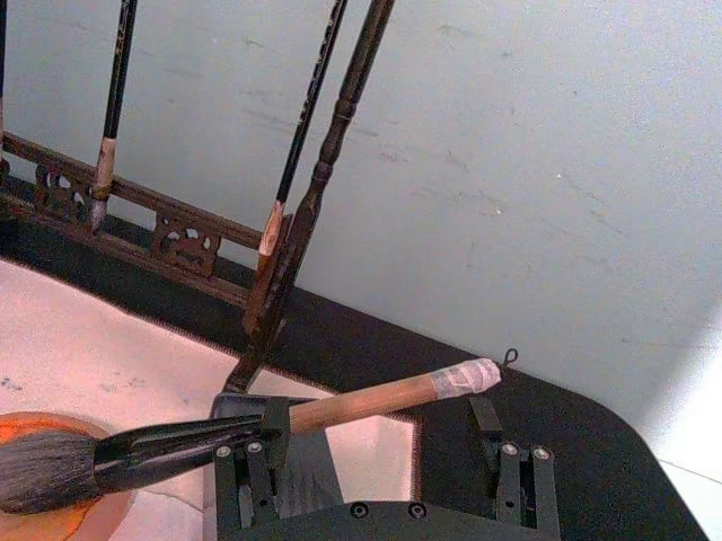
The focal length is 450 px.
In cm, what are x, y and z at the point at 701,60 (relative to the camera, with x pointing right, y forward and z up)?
(28.7, 37.0, 17.7)

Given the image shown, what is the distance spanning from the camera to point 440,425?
359 millimetres

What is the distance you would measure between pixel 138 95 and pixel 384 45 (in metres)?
0.252

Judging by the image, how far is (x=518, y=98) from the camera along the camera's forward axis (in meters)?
0.399

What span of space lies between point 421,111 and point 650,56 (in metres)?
0.196

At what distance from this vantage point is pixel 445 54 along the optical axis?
0.395m

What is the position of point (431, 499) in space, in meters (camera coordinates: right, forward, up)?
(0.048, 0.291, -0.151)

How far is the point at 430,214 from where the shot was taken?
0.448 metres

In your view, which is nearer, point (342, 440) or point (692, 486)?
point (342, 440)

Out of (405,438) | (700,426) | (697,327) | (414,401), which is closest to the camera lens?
(414,401)

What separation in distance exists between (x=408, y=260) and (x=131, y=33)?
309mm

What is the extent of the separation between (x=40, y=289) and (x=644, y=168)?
20.59 inches

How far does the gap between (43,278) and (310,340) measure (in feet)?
0.724

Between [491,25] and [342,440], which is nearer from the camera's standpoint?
[342,440]

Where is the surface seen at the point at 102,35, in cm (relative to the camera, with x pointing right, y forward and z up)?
(-25.1, 43.0, 23.1)

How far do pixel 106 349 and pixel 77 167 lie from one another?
0.417 feet

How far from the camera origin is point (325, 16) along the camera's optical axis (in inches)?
15.63

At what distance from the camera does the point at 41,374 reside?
0.272m

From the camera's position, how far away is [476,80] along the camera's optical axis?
39.9cm

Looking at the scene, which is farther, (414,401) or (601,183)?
(601,183)

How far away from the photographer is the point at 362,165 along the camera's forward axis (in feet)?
1.443

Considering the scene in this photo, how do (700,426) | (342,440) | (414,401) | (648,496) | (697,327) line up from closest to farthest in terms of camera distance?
(414,401)
(342,440)
(648,496)
(697,327)
(700,426)

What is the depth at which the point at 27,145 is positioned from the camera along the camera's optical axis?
306 mm
